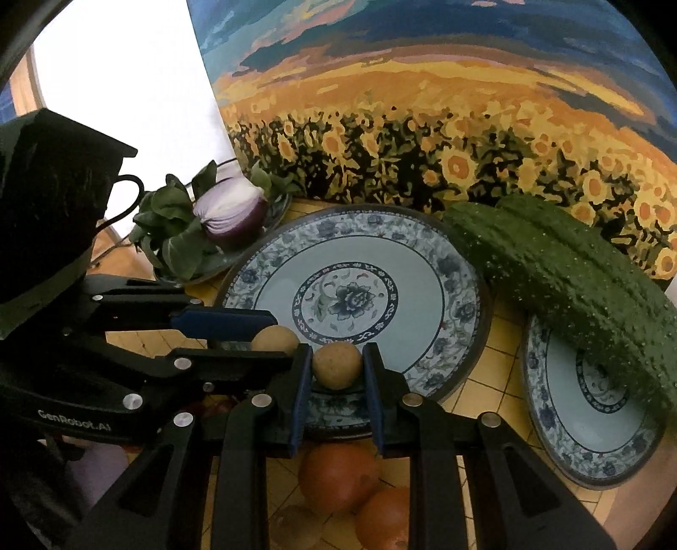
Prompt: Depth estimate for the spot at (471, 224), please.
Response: 4.7 inches

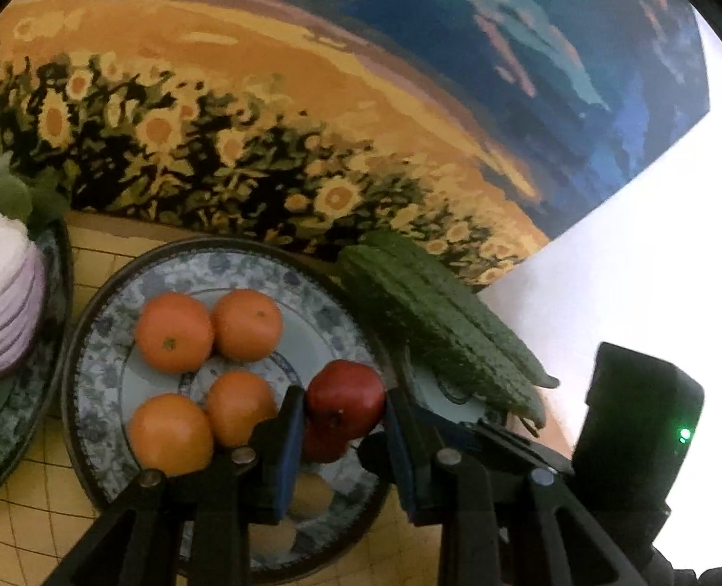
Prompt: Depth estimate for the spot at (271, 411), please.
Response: 4.7 inches

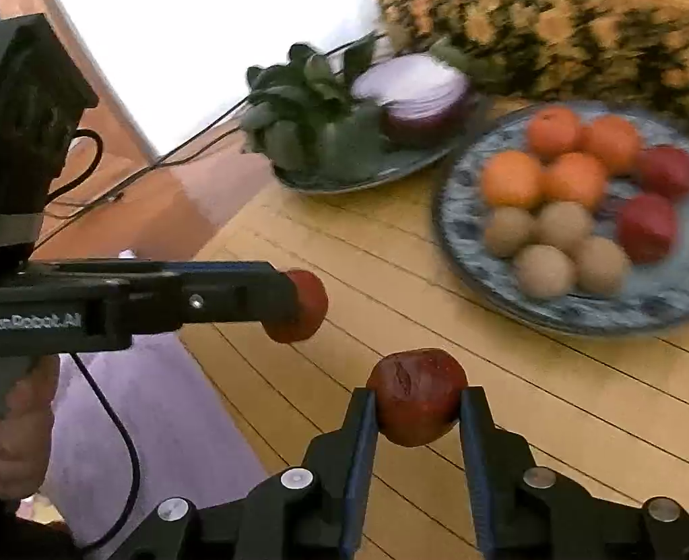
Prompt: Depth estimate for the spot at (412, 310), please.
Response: 7.8 inches

